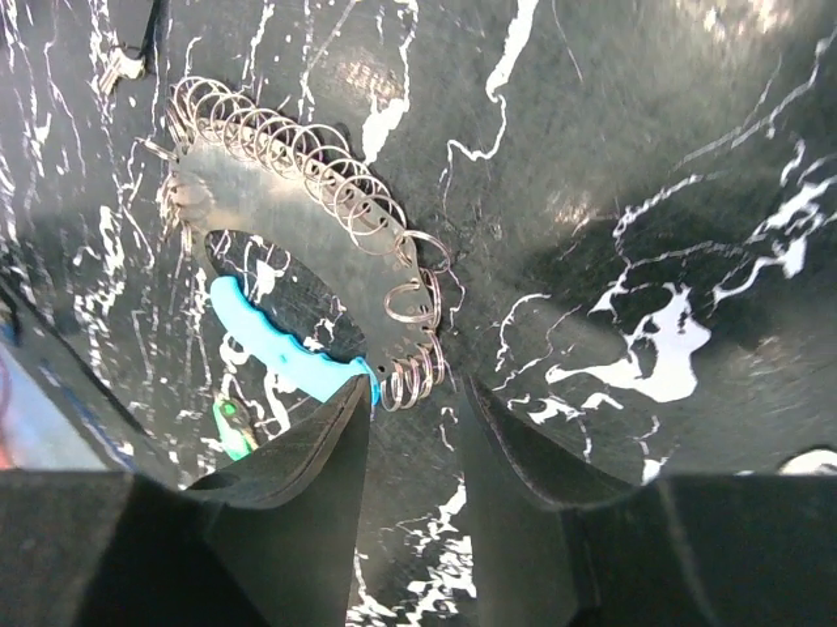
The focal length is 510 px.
> If a sheet were pulled sideways across the picture so it covered the silver key at (123, 65) before the coil at (311, 153), which side would it come from, left or right?
Left.
> Which is nearer the right edge of the frame, the coil at (311, 153) or the silver key at (123, 65)?
The coil.
